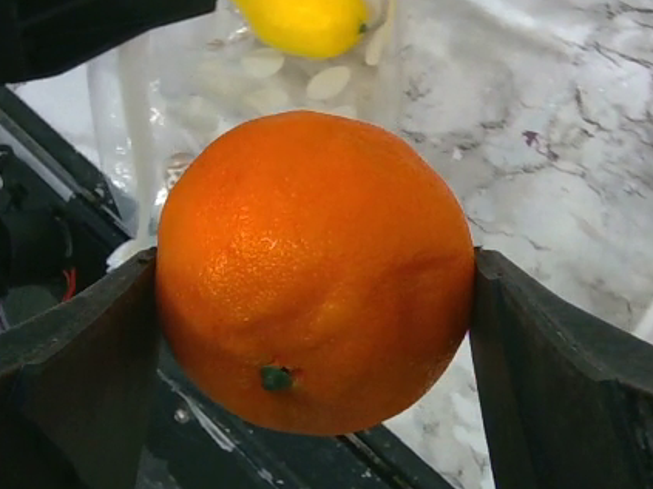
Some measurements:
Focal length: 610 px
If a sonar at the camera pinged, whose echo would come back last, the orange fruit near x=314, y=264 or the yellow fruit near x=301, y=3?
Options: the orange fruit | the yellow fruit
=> the yellow fruit
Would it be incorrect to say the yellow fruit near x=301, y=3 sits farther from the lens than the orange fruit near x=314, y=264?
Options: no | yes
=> no
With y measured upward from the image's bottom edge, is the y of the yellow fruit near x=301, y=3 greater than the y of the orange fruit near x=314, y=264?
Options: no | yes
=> yes
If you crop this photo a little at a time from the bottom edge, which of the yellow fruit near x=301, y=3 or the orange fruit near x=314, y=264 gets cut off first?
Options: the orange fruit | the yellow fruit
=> the orange fruit
